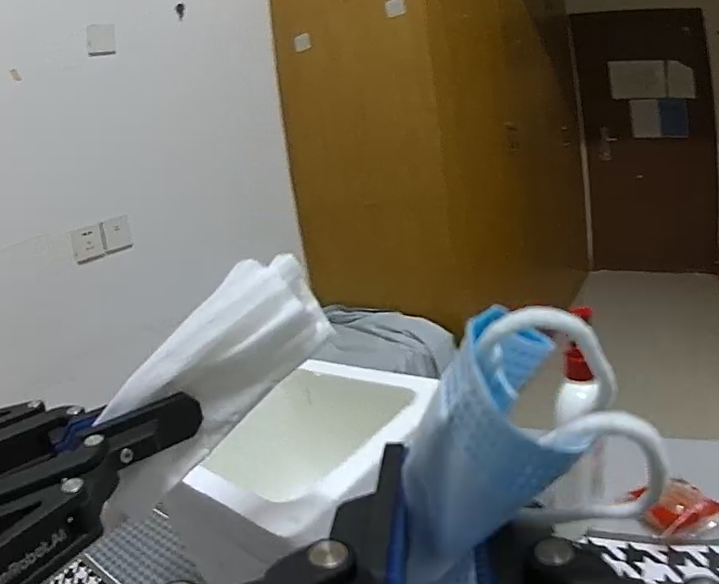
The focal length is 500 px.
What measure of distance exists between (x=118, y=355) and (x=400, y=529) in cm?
126.1

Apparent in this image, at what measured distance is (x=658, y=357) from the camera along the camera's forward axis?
2.052m

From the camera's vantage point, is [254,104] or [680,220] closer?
[254,104]

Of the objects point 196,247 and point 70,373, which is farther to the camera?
point 196,247

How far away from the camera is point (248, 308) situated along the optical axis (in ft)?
0.614

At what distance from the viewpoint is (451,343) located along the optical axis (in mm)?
1509

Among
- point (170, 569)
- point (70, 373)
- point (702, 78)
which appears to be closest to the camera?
point (170, 569)

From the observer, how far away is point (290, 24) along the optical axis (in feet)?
4.954

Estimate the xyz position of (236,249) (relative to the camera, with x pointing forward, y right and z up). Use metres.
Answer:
(1.507, -0.385, 0.135)

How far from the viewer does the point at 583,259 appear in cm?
332.5

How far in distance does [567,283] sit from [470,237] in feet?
5.124

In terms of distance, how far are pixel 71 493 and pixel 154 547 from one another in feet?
1.311

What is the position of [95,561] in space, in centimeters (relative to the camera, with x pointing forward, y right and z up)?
(41.8, -29.6, -27.5)

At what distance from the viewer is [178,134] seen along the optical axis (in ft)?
4.255

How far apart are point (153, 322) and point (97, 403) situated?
0.267m

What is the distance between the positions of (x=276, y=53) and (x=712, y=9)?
3082 mm

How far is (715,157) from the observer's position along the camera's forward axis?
277.0cm

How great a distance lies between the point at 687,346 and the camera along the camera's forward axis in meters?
2.091

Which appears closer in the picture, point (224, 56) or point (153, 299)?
point (153, 299)

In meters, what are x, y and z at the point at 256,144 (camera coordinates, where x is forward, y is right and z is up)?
(1.554, -0.346, 0.482)

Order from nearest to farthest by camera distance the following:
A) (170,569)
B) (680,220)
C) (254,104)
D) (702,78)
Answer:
(170,569), (254,104), (702,78), (680,220)

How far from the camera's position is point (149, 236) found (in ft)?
4.094

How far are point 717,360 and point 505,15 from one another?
1.880 m
